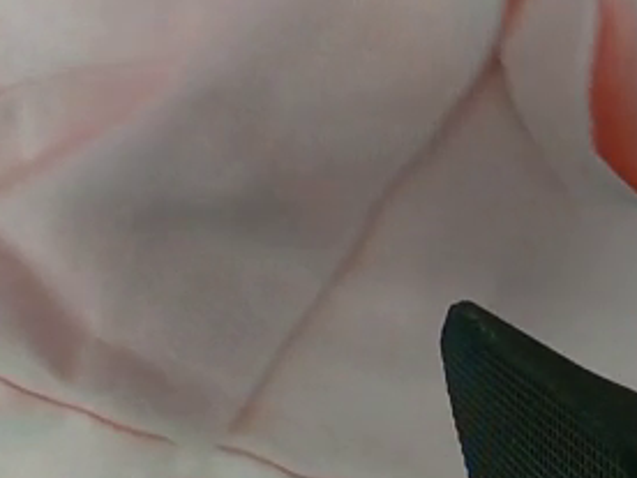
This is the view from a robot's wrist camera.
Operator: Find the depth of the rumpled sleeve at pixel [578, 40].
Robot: About 16.0 centimetres.
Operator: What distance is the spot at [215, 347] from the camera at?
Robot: About 19.7 centimetres.
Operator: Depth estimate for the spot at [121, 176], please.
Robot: About 18.5 centimetres.
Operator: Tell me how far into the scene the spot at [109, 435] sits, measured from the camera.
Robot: About 21.1 centimetres.
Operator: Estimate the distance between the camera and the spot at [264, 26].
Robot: About 16.8 centimetres.
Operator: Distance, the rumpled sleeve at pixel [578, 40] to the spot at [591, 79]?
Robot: About 0.7 centimetres.
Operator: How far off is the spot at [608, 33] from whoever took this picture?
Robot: About 15.9 centimetres.
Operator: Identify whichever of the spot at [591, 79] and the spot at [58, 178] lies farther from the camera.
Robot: The spot at [58, 178].
